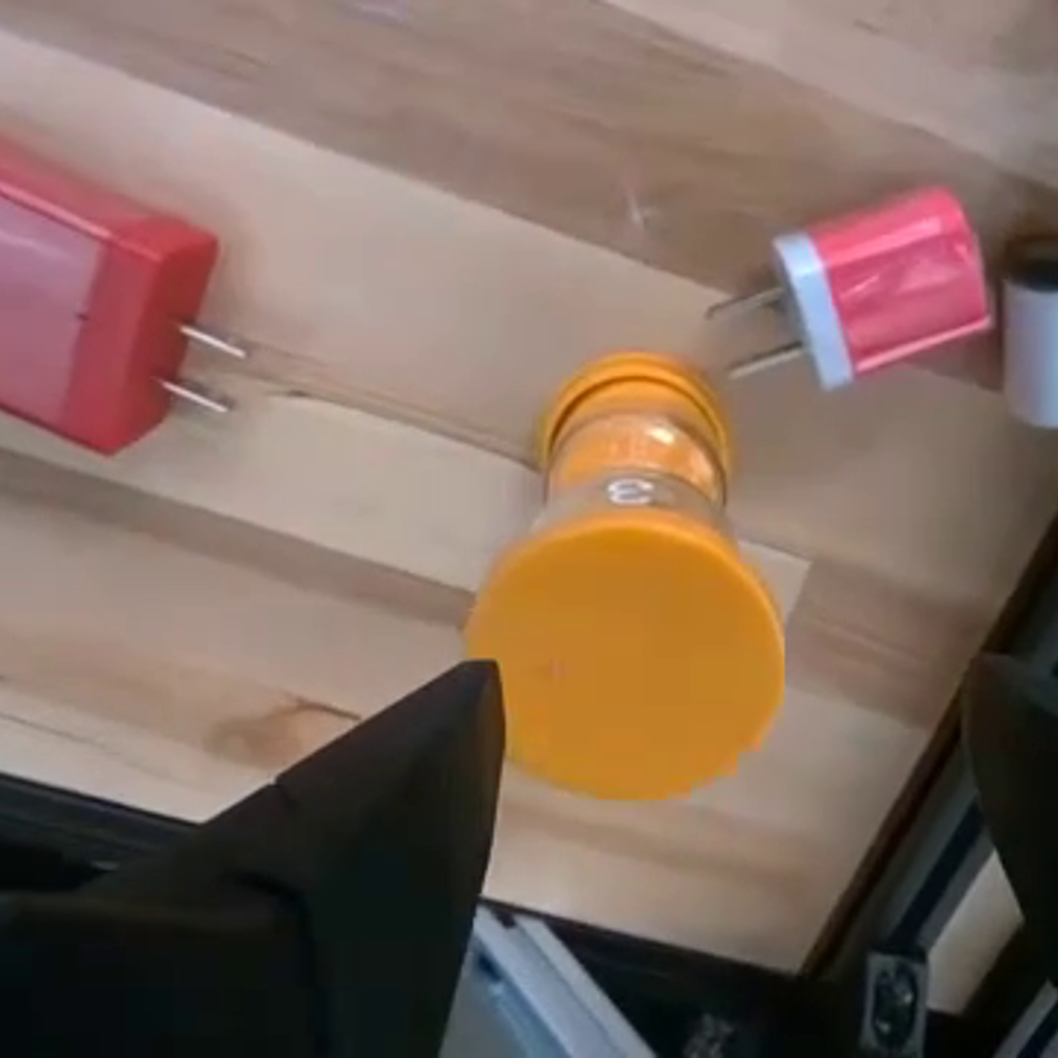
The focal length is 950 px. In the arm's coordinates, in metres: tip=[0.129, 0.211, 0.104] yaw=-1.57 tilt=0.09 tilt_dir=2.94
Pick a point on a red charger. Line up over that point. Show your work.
Red charger: pixel (13, 280)
Going straight down, the gripper lands at: (744, 593)
Offset right in the image ≈ -0.132 m
Offset up in the image ≈ 0.029 m
Image right, in the arm's axes = (cos(yaw), sin(yaw)) = (cos(-1.57), sin(-1.57)) = (0.001, -1.000)
Image up, in the arm's axes = (-sin(yaw), cos(yaw)) = (1.000, 0.001)
Move = offset right × image right + offset up × image up = -0.132 × (0.001, -1.000) + 0.029 × (1.000, 0.001) = (0.029, 0.132) m
Goal = tip + move = (0.129, 0.211) + (0.029, 0.132) = (0.158, 0.343) m
Length of the move = √(0.029² + 0.132²) = 0.135 m
Lined up before moving (within 0.02 m)? 0.135 ≥ 0.02, so no
